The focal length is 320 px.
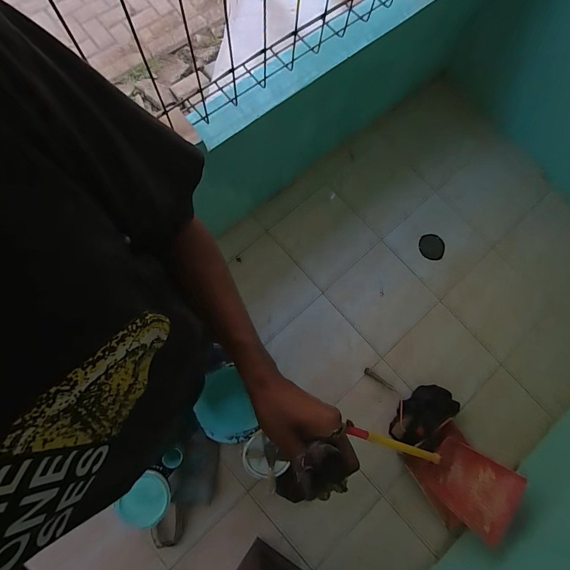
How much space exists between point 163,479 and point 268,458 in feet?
1.314

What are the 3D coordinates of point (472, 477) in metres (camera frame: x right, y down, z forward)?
(0.714, 0.732, 1.205)

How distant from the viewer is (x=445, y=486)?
1235mm

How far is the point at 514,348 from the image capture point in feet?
4.792

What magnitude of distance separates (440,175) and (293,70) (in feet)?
3.300

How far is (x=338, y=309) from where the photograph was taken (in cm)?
147.9

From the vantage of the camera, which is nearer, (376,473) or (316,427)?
(316,427)

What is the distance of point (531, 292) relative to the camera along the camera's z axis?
150.4 cm

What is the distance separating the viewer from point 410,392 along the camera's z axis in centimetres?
139.1

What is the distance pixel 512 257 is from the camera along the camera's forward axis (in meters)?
1.541

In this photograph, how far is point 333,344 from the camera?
1448 millimetres

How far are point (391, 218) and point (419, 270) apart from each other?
0.296 meters

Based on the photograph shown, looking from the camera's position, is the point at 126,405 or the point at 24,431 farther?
the point at 126,405

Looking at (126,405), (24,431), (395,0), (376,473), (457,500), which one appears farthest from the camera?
(376,473)

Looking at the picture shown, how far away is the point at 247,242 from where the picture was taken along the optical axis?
4.821 ft

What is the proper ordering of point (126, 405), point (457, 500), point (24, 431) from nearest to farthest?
point (24, 431), point (126, 405), point (457, 500)

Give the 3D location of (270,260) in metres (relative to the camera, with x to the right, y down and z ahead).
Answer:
(-0.070, -0.116, 1.485)

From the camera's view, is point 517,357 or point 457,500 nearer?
point 457,500

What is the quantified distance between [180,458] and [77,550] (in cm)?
37.9

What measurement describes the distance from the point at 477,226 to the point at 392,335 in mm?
708

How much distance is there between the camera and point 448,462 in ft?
4.183

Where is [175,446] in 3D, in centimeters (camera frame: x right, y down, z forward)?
(-42.7, 62.8, 123.4)

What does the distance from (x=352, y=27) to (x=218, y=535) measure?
182.5cm
